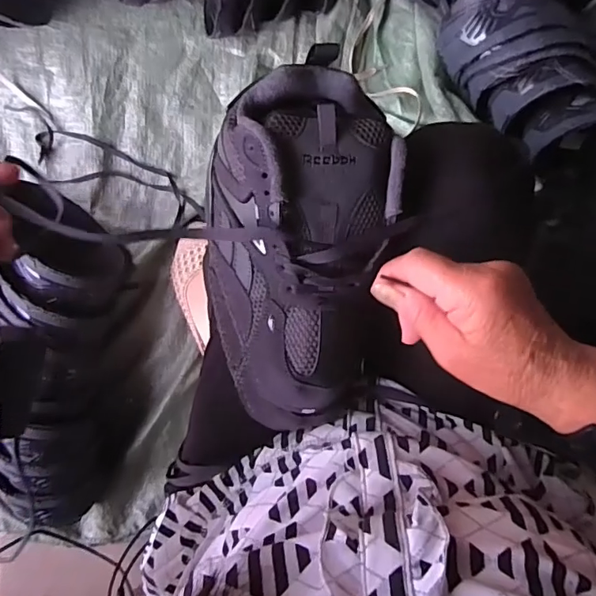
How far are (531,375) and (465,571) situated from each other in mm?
106

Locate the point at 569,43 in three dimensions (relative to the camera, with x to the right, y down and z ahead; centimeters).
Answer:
(33.9, -31.8, 61.9)

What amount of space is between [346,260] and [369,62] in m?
0.535

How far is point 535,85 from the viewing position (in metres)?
0.629

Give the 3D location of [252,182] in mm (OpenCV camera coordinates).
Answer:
(-28, -72, 310)

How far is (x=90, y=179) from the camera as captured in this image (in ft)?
2.473

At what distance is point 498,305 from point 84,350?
1.971 feet

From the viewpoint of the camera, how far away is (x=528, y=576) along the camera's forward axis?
22.9 centimetres

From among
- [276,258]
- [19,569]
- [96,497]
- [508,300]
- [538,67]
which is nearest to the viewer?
[508,300]

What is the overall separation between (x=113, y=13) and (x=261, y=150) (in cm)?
60.7

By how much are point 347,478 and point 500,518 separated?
88 mm

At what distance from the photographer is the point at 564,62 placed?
618 millimetres

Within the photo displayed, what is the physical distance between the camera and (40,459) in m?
0.653

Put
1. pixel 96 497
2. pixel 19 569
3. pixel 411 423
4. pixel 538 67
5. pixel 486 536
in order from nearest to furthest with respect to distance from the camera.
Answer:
pixel 486 536 < pixel 411 423 < pixel 538 67 < pixel 96 497 < pixel 19 569

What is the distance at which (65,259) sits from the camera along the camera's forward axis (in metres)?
0.649

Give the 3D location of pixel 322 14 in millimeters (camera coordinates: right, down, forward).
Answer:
(36, -412, 721)

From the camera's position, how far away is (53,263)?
0.640 meters

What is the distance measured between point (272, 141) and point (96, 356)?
540 mm

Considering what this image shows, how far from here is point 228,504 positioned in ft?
1.191

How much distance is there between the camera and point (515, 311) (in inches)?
10.56

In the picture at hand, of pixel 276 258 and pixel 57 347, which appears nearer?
pixel 276 258

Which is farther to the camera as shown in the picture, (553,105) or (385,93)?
(385,93)
